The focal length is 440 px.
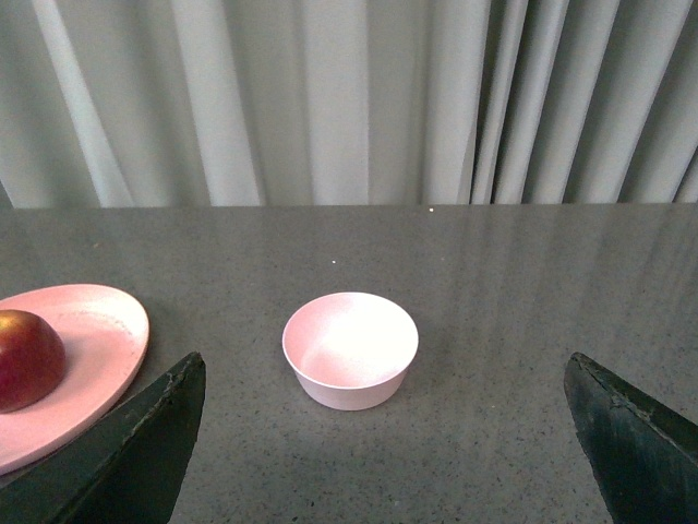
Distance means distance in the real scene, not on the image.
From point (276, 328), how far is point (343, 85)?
1.226 feet

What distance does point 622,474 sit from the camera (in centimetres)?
8.1

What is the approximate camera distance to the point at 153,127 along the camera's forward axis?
69.2cm

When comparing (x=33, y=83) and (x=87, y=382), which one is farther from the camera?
(x=33, y=83)

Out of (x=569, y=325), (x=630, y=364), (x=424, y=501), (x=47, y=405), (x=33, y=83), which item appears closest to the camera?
(x=424, y=501)

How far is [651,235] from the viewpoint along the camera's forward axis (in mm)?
651

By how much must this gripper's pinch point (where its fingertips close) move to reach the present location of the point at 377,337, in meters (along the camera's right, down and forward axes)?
(0.022, 0.051, 0.352)

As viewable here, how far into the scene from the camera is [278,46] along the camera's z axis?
62.5 cm

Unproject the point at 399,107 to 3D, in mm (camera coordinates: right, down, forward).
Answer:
(76, -242, 656)

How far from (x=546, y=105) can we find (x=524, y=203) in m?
0.17

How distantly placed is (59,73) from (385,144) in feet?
1.60

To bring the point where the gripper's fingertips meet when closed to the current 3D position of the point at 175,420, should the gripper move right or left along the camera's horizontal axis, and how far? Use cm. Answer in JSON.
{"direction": "left", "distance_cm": 4.2}

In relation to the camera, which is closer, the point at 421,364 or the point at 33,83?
the point at 421,364

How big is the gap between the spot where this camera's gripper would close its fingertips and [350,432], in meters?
0.29

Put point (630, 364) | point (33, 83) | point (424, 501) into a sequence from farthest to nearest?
point (33, 83) > point (630, 364) > point (424, 501)

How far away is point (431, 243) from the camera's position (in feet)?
2.09

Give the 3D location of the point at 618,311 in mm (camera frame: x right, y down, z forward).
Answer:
(311, 51, 497)

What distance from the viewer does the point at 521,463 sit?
0.34 meters

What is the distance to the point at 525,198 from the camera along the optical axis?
2.449 feet

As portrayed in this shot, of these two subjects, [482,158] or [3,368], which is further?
[482,158]

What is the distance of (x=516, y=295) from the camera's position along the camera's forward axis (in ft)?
1.72

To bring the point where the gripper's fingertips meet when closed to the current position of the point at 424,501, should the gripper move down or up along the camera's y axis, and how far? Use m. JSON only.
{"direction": "down", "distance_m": 0.148}

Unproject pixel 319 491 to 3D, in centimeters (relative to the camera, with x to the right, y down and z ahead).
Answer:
(-2.2, 16.6, 32.0)

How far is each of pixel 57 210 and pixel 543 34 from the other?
0.81 m

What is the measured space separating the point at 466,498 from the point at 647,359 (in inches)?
9.99

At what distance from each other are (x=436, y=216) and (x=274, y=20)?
1.248 feet

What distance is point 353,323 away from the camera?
18.19 inches
